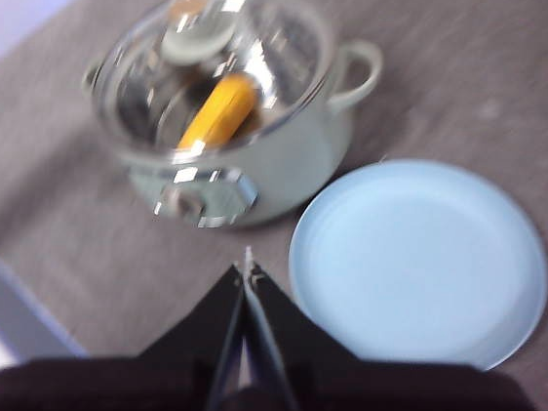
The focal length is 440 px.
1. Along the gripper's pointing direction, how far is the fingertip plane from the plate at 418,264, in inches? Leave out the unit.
8.6
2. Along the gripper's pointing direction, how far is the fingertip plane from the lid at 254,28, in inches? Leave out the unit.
15.4
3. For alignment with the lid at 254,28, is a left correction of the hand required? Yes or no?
no
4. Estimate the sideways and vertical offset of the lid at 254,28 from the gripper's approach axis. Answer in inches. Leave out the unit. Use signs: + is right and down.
0.4, -2.4
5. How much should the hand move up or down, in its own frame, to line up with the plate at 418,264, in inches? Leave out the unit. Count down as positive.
5.0
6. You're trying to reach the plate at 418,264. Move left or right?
right
